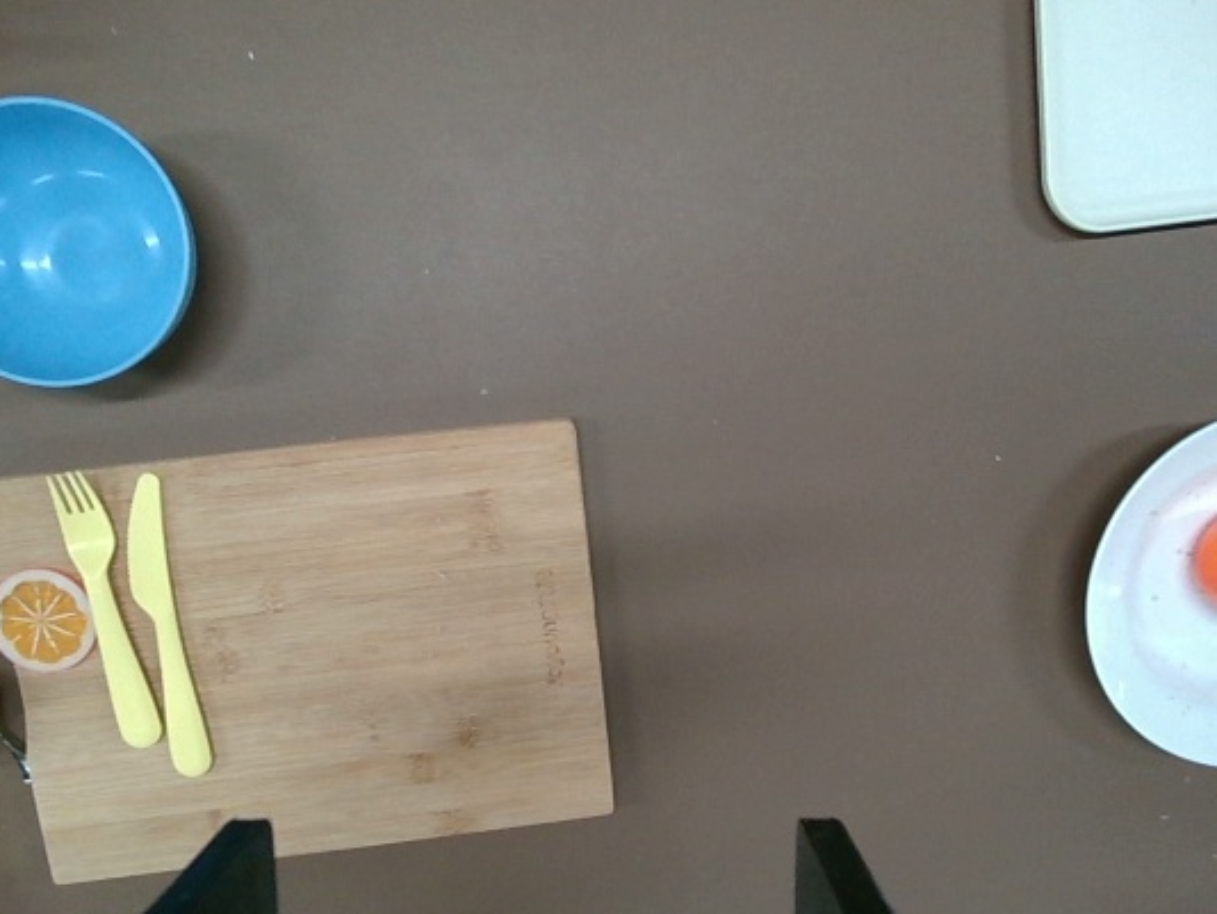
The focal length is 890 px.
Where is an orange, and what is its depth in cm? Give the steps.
Position in the image: (42, 621)
Edge pixels: (41, 570), (41, 671)
Apparent size = 671 - 570 = 101 px
Actual size ≈ 5.6 cm
Depth = focal length · actual size / apparent size = 890 · 5.6 / 101 = 49.3 cm
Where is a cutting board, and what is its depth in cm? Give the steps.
Position in the image: (386, 598)
Edge pixels: (18, 682), (594, 617)
Apparent size = √((594 - 18)² + (682 - 617)²) = 580 px
Actual size ≈ 32.3 cm
Depth = focal length · actual size / apparent size = 890 · 32.3 / 580 = 49.6 cm
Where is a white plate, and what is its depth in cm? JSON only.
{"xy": [1211, 687], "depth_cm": 55.9}
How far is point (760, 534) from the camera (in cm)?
52.4
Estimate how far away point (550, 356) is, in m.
0.499
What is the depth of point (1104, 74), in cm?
49.7
